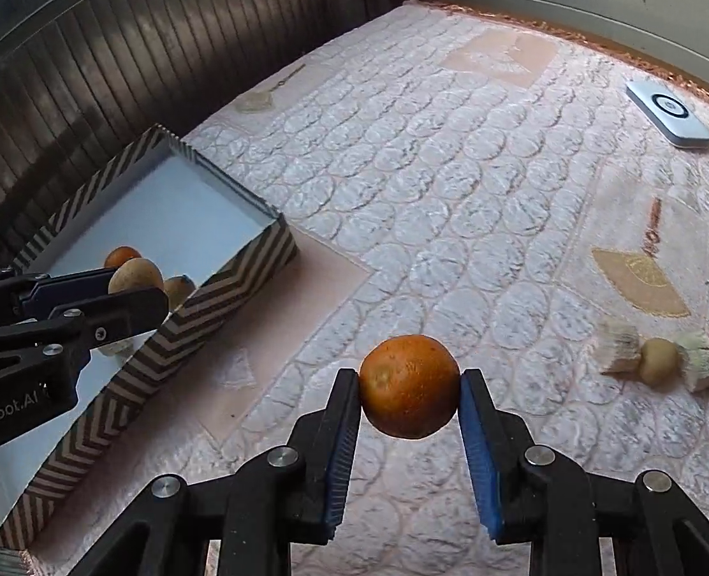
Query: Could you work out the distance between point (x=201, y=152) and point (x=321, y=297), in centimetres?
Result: About 22.1 cm.
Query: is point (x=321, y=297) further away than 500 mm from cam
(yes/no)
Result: No.
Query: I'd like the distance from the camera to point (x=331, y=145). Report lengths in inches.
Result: About 12.2 in.
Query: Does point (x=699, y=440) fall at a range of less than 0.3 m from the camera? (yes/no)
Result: Yes.
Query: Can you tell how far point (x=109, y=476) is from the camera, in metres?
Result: About 0.191 m.
